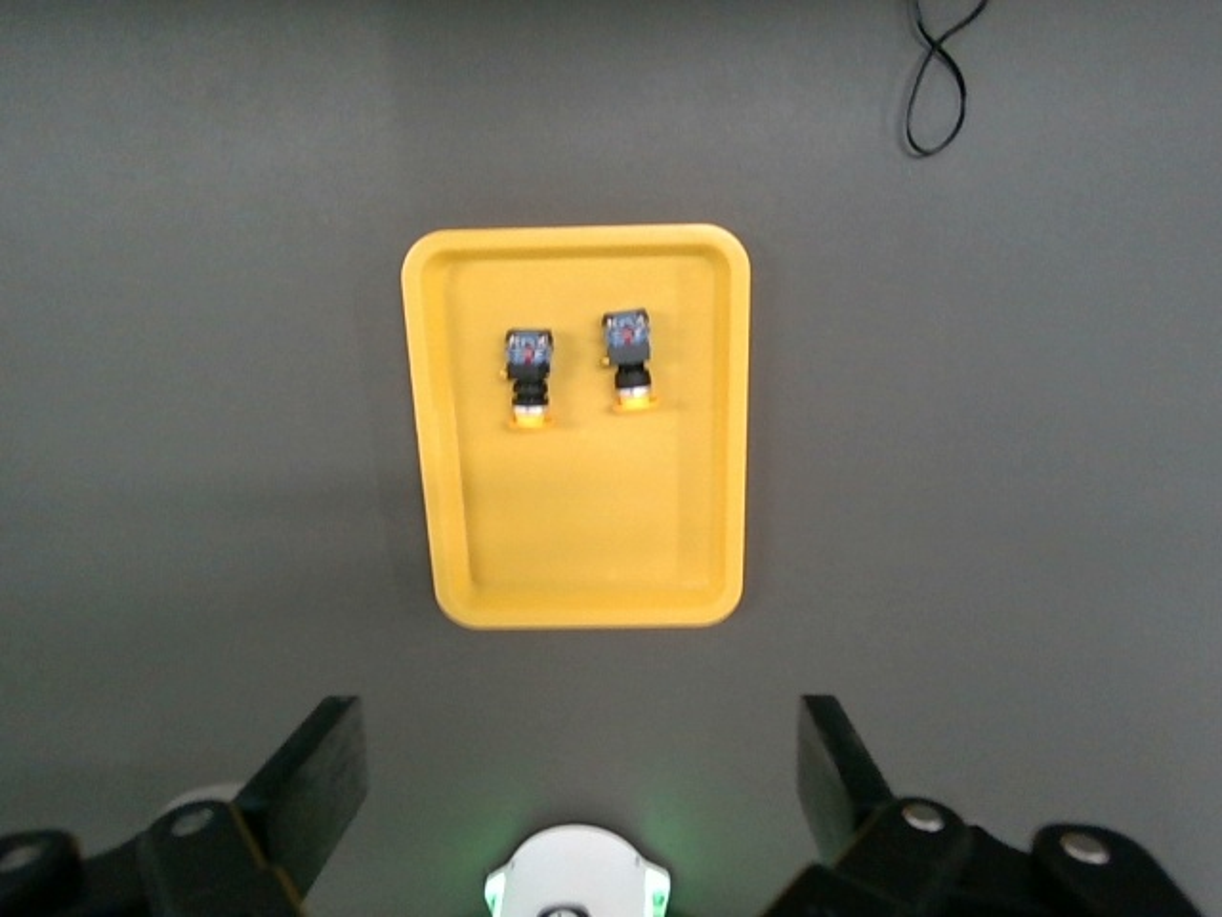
The width of the shallow yellow plastic tray is 26.5 cm.
